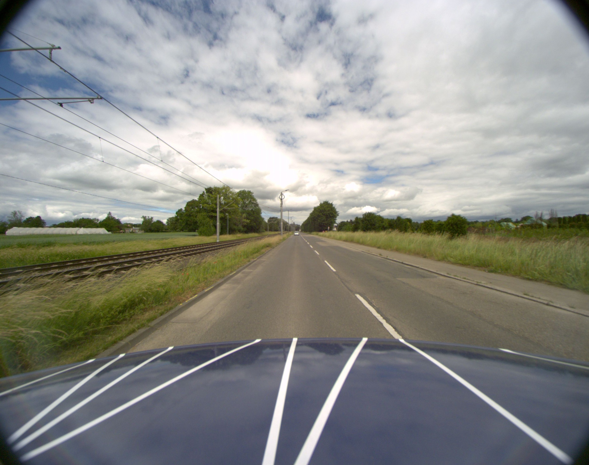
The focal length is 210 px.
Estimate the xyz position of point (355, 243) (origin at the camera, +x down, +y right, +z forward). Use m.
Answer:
(1.08, 7.41, 25.78)

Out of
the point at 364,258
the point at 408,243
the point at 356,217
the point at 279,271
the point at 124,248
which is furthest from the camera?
the point at 356,217

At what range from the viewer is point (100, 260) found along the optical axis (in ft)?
41.7

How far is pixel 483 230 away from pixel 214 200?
61782mm

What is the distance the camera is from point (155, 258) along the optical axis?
42.2 ft

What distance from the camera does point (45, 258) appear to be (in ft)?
41.2

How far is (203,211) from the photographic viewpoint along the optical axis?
56727 millimetres

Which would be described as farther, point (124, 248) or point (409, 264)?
point (124, 248)

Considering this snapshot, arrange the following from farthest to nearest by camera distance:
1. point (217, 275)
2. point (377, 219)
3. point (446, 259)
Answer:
1. point (377, 219)
2. point (446, 259)
3. point (217, 275)

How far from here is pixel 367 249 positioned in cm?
1854

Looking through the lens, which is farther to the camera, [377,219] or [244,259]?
[377,219]

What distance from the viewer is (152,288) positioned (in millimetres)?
3749

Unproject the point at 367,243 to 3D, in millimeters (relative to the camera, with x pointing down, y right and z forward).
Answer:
(920, 7601, 21862)

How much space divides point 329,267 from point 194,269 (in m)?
5.78

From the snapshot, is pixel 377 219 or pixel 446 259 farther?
pixel 377 219

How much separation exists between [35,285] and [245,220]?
2856 inches

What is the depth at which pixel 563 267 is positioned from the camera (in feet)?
19.4

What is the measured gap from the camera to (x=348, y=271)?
28.3ft

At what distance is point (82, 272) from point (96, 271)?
0.53 metres

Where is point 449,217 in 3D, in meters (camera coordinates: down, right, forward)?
(-1.56, 14.21, 19.12)

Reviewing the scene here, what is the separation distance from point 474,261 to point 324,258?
699 centimetres

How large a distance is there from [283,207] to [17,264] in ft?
98.7

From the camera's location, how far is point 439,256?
34.9 ft
